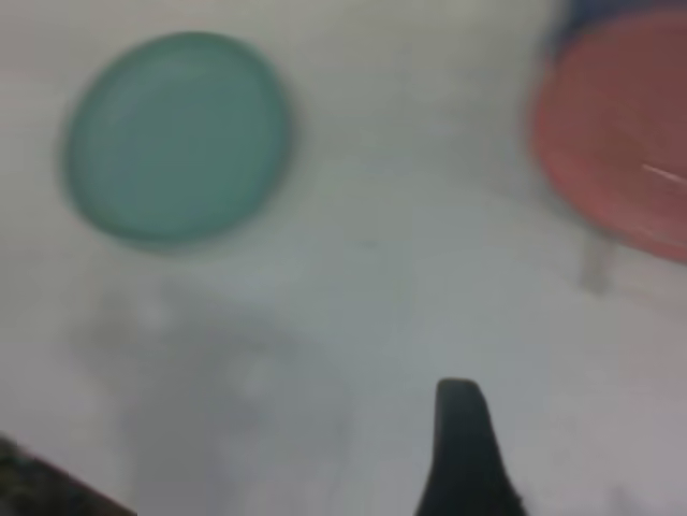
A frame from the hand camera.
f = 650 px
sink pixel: not in the image
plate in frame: 1
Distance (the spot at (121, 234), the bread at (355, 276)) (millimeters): no bread in this image
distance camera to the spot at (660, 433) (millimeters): 400
